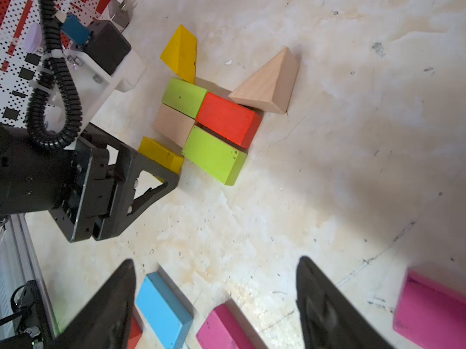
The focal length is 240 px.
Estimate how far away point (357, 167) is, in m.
0.158
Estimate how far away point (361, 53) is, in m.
0.172
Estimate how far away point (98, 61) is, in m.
0.177
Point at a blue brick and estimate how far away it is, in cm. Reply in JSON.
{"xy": [169, 318], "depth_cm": 20.5}
